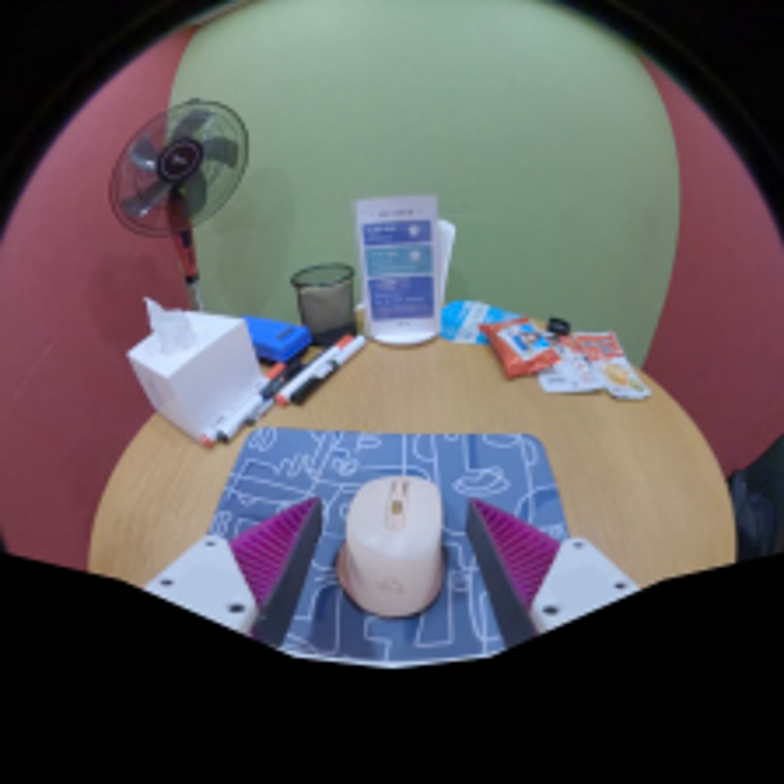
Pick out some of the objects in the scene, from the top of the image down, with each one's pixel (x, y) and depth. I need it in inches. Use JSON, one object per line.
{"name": "white sign stand", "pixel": [400, 239], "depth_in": 13.8}
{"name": "black mesh pen holder", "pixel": [327, 302], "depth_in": 15.5}
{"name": "small black object", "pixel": [558, 327], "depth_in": 17.5}
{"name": "blue box", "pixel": [274, 341], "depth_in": 14.7}
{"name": "orange snack packet", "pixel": [519, 348], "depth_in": 14.6}
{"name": "marker pen", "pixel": [351, 348], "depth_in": 15.9}
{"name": "marker pen", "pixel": [309, 372], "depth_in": 14.1}
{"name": "marker pen", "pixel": [278, 376], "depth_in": 14.1}
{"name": "small black object", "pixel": [278, 383], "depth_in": 13.7}
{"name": "white tissue box", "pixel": [194, 386], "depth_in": 10.4}
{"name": "marker pen", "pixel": [225, 428], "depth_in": 11.4}
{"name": "blue mouse pad", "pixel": [274, 470], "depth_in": 10.4}
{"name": "beige computer mouse", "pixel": [390, 561], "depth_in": 6.2}

